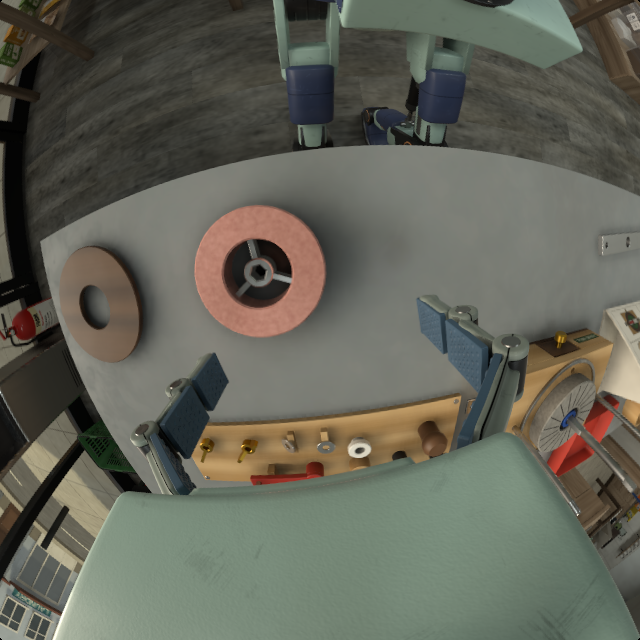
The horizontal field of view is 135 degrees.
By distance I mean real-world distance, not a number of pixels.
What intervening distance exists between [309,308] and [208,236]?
4.22 inches

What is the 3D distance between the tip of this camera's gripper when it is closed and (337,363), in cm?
12.1

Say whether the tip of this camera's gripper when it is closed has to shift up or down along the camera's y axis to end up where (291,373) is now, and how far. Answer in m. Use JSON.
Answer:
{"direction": "down", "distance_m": 0.042}

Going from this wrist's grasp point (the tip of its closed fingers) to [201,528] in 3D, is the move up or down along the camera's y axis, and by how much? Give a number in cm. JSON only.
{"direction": "down", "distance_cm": 2.3}

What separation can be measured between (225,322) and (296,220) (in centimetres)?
10.9

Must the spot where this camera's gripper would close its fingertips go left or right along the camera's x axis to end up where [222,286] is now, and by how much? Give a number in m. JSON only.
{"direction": "left", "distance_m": 0.083}

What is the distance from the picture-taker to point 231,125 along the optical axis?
833mm

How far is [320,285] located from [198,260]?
109 millimetres

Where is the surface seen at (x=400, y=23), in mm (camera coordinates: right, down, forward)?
(78, -289, 141)

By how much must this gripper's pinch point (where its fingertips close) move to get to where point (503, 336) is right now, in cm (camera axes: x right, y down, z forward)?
(7.6, -0.9, -7.7)

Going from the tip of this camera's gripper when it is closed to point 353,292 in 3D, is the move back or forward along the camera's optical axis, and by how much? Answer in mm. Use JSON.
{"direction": "forward", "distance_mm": 89}

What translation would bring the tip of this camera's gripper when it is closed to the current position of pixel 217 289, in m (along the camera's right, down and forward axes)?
(-0.088, -0.042, 0.056)

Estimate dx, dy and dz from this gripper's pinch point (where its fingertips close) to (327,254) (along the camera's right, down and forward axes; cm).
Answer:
(0.9, -7.6, 7.6)

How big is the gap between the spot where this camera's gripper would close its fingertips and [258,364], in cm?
13.4

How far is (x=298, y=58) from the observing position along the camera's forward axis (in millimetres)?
303

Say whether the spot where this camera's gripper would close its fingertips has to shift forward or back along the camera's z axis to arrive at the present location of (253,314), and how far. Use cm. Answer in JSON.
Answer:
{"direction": "forward", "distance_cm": 6.4}

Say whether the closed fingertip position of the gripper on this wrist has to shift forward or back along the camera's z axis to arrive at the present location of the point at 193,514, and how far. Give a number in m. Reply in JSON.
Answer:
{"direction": "back", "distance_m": 0.130}

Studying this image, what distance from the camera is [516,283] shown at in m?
0.258

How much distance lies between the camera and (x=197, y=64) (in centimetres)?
70.7

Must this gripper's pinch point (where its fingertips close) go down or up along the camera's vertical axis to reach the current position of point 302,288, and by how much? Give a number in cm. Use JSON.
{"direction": "up", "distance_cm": 4.2}
